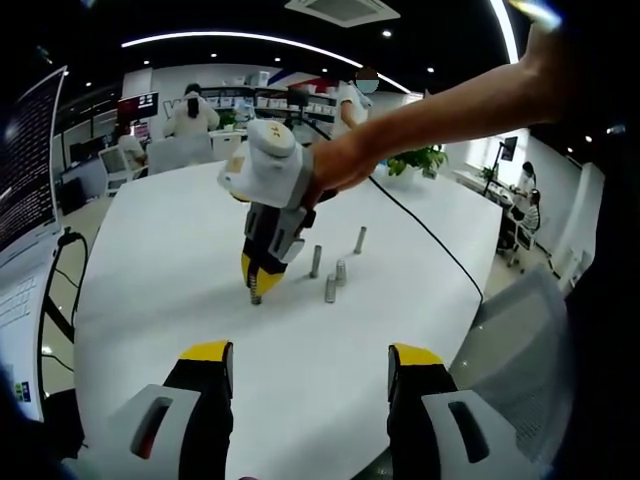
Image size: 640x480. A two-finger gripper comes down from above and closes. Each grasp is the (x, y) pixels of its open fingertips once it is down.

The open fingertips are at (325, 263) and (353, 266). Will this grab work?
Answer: Yes

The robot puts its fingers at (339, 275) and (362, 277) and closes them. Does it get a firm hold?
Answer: No

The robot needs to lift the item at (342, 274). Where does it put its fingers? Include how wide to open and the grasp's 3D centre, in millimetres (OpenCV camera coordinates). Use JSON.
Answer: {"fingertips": [[330, 270], [350, 272]], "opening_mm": 36, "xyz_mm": [44, 37, 366]}

